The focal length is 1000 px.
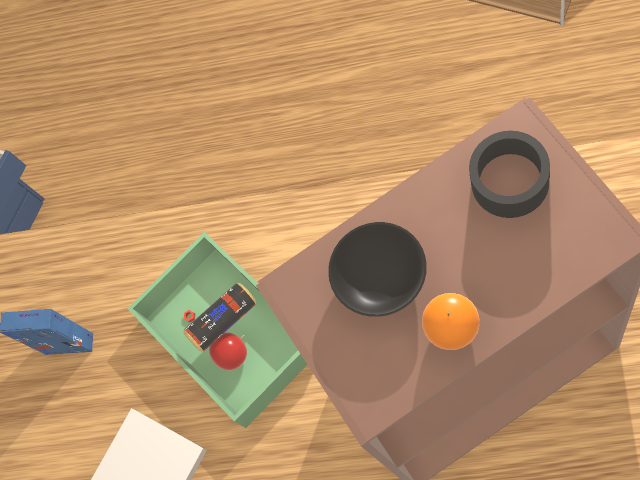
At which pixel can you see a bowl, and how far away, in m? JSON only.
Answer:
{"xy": [377, 269], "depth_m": 1.246}

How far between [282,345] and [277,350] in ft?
0.042

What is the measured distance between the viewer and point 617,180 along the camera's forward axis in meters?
1.803

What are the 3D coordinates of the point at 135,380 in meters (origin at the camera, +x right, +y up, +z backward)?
(-0.345, -0.263, -1.864)

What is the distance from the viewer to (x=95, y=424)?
6.074 feet

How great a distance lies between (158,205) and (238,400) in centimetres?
123.5

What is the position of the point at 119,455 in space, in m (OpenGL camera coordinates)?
(-0.361, -0.388, -1.797)

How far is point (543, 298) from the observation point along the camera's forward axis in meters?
1.196

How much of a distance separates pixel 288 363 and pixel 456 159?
0.604 m

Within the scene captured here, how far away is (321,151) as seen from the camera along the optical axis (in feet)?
9.457

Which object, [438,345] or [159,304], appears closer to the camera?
[438,345]

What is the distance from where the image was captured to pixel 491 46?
288.3cm

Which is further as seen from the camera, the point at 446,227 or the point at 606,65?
the point at 606,65

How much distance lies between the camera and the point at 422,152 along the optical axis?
281.8 centimetres

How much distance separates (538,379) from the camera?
5.597 ft

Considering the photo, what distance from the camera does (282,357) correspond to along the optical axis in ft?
5.964

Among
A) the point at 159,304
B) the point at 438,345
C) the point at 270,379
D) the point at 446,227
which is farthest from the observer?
the point at 159,304

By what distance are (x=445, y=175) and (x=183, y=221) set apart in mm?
804
